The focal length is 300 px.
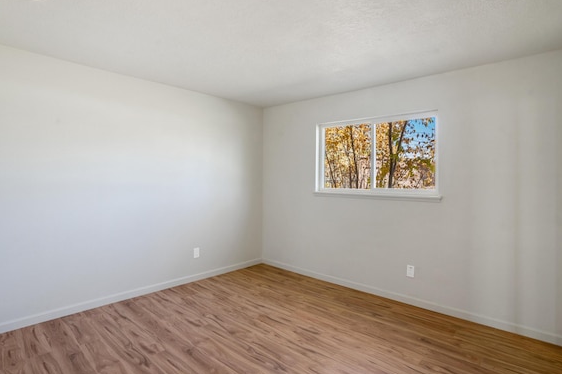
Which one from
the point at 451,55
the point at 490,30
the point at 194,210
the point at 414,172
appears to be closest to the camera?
the point at 490,30

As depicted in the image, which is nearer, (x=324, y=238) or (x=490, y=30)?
(x=490, y=30)

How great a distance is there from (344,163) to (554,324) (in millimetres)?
2526

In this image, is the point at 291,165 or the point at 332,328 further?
the point at 291,165

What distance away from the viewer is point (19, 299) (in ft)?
8.96

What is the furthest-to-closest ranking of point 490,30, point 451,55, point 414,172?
1. point 414,172
2. point 451,55
3. point 490,30

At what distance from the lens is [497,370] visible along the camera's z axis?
2.15 m

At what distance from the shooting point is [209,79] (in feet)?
11.3

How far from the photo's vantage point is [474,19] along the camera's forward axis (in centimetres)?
201

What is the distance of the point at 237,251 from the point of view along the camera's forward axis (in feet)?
14.9

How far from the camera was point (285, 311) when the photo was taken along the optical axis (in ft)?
10.2

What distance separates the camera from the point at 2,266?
2.64m

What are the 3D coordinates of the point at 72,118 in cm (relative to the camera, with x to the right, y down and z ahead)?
(-203, -67, 298)

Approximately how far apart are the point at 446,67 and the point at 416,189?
1.26 metres

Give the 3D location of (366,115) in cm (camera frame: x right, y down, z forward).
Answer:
(103, -86, 362)

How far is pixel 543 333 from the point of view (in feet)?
8.26

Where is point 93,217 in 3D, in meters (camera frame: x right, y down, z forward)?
(-1.92, 0.31, 3.15)

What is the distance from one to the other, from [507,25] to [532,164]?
120 cm

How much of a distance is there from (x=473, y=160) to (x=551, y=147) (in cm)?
57

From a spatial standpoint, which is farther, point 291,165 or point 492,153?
point 291,165

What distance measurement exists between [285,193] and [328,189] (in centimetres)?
73

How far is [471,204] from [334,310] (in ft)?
5.60

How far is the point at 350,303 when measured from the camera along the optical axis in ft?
10.9
